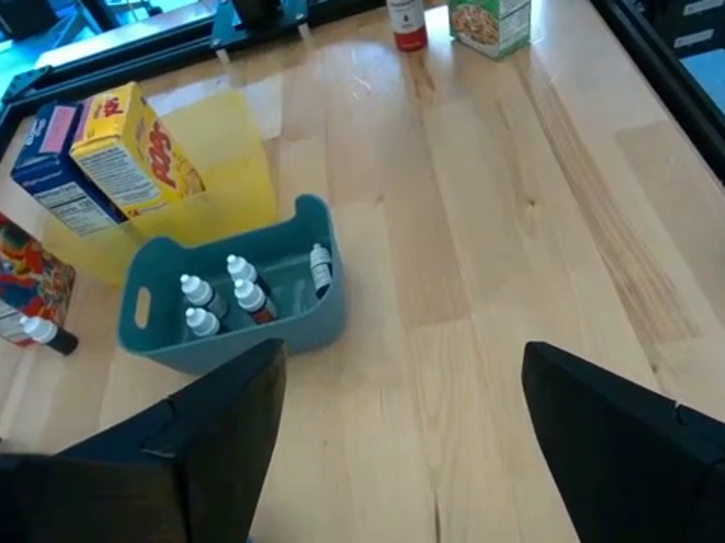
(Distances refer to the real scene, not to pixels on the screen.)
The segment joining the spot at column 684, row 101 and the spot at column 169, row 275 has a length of 43 cm.
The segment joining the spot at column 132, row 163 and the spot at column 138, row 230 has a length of 6 cm.
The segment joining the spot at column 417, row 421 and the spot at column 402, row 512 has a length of 5 cm.
